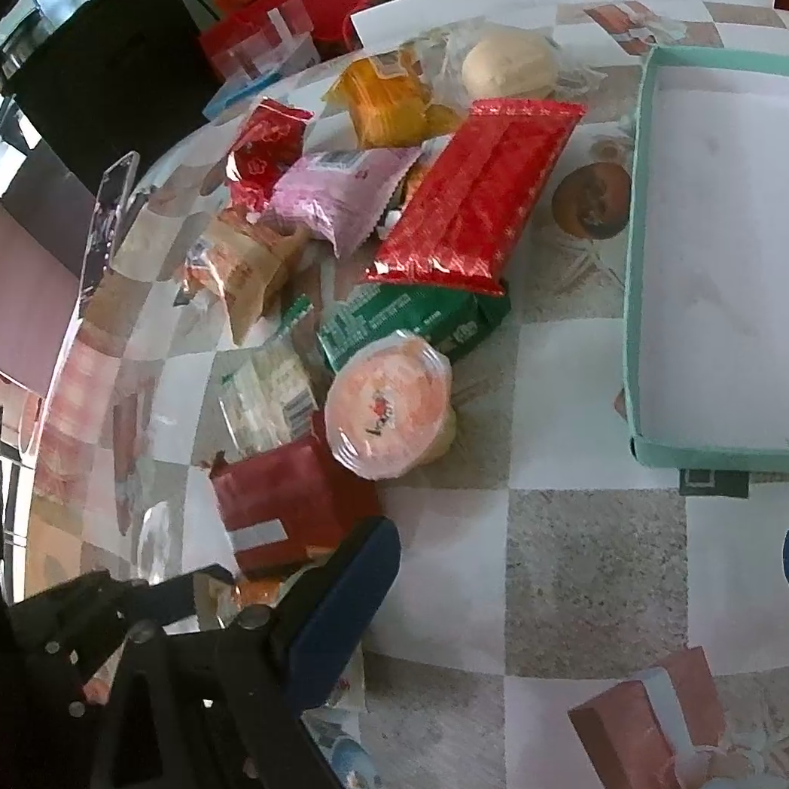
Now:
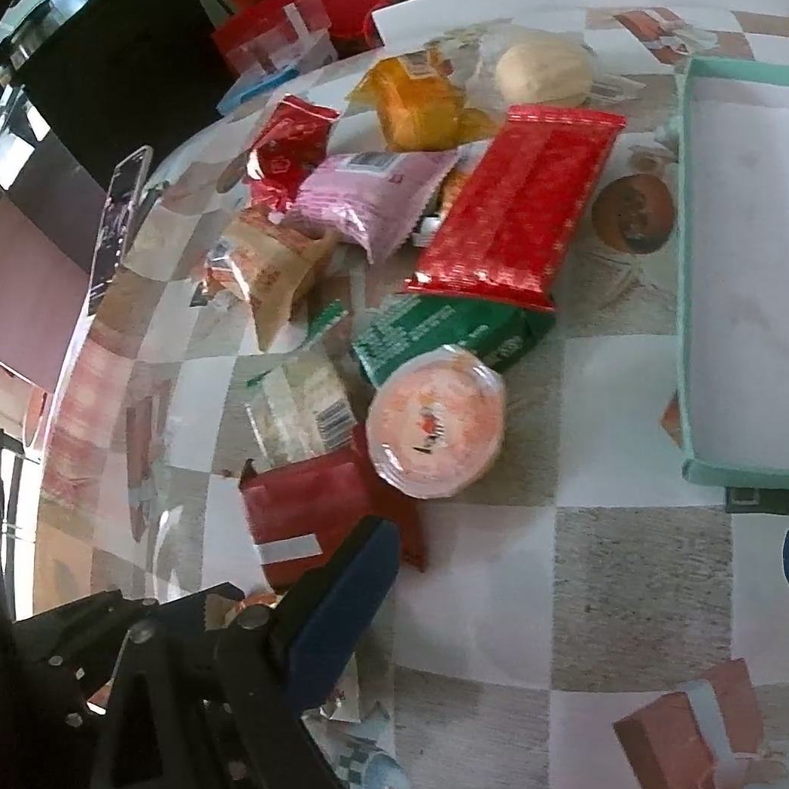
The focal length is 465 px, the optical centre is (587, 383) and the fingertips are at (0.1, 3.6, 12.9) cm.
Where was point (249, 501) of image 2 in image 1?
[219, 490]
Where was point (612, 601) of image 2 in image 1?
[564, 585]
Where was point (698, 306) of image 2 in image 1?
[650, 287]
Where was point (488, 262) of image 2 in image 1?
[440, 250]
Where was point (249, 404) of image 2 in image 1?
[222, 397]
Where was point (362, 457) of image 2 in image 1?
[320, 442]
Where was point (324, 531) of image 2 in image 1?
[288, 516]
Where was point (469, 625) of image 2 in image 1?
[425, 608]
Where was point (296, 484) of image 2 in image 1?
[259, 471]
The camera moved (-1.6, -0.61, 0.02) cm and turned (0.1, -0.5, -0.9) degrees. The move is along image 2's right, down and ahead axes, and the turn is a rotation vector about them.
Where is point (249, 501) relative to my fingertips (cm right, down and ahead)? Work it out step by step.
Match in image 1: (219, 490)
Lens distortion: too large to triangulate
Depth ≈ 13.1 cm
Right of the camera ≈ -12.2 cm
Down from the camera ≈ 4.3 cm
From the fingertips = (right, down, depth) - fingertips = (-12.2, 4.3, 13.1) - (0.1, 3.6, 12.9) = (-12.3, 0.7, 0.2) cm
Is that point where the fingertips would close? no
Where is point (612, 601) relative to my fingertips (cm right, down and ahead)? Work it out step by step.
Match in image 1: (564, 585)
Lens distortion: too large to triangulate
Depth ≈ 14.6 cm
Right of the camera ≈ 0.9 cm
Down from the camera ≈ 7.4 cm
From the fingertips = (right, down, depth) - fingertips = (0.9, 7.4, 14.6) - (0.1, 3.6, 12.9) = (0.8, 3.8, 1.7) cm
Is that point where the fingertips would close? no
